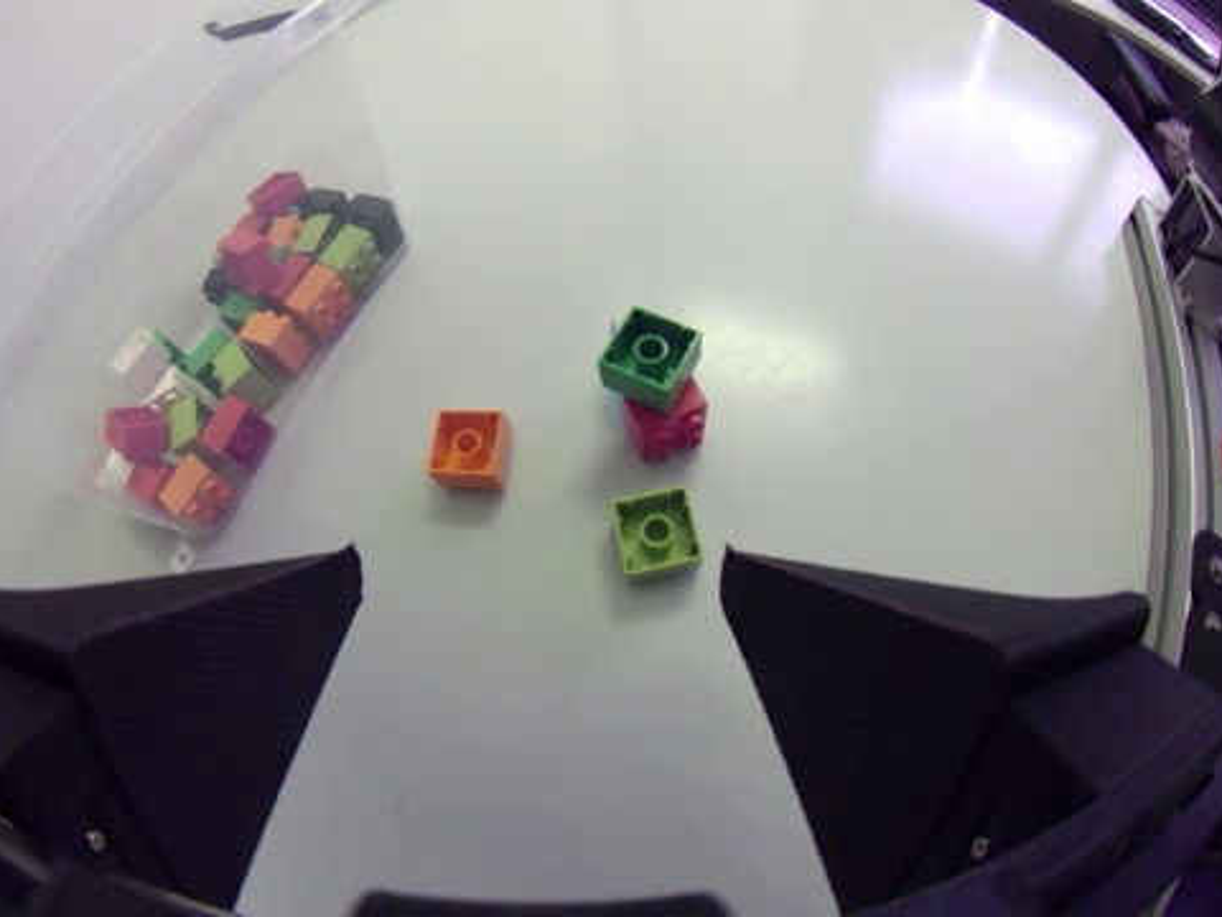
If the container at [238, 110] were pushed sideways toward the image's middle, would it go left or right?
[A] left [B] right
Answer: B
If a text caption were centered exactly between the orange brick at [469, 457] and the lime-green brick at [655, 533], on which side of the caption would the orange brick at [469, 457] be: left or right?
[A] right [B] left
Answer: B
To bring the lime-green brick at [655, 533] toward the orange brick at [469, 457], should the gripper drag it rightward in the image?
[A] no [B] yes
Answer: A
